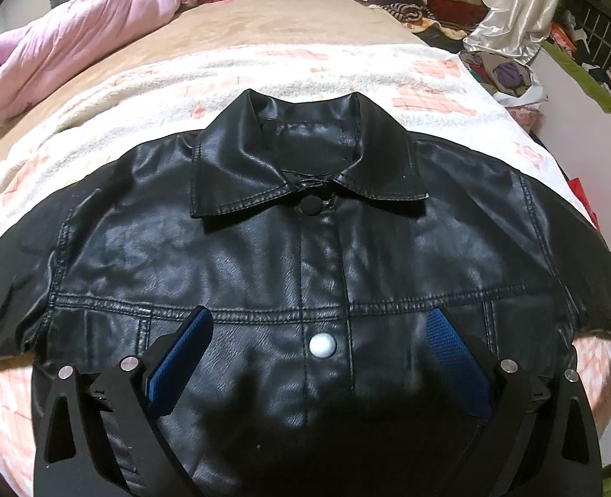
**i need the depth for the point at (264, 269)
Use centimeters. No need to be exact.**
Looks like 17 cm.

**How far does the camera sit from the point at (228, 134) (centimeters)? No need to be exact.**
21 cm.

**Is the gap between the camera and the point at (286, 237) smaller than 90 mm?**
Nope

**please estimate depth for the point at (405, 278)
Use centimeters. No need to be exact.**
About 16 cm from the camera.

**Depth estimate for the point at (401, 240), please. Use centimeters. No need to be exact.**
It's 17 cm away.

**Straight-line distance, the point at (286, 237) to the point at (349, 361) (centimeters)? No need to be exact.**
approx 9 cm

